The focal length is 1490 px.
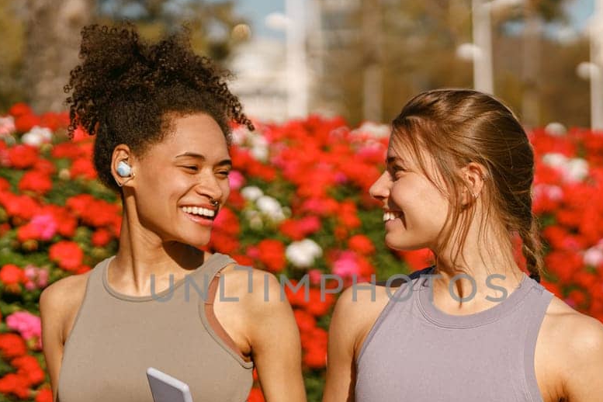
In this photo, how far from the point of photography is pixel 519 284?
2671mm

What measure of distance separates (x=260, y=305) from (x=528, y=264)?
53 centimetres

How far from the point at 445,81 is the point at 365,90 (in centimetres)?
1558

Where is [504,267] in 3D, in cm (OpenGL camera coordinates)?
(37, -12, -271)

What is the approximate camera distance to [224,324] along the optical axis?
295 cm

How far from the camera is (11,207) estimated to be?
552 centimetres

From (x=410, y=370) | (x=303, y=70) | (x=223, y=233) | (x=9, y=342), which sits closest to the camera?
(x=410, y=370)

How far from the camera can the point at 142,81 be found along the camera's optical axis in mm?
3081

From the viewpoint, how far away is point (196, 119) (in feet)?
9.98

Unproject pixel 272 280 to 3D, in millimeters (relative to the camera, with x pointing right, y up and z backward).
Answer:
(-59, -159, -2980)

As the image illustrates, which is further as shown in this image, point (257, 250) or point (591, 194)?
point (591, 194)

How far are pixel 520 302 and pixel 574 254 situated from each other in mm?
7745

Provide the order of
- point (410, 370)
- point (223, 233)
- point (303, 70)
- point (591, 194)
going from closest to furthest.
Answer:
point (410, 370) → point (223, 233) → point (591, 194) → point (303, 70)

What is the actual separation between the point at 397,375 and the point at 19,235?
3.15m

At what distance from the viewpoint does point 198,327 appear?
115 inches

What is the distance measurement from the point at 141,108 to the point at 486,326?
0.88m

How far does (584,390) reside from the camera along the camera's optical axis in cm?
252

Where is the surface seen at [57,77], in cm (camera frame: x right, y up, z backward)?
(-160, 81, -988)

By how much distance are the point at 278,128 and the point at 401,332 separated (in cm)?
587

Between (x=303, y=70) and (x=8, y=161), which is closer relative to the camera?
(x=8, y=161)

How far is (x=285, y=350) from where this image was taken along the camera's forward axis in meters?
2.95

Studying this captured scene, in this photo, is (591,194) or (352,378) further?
(591,194)

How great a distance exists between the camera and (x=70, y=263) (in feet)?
18.0
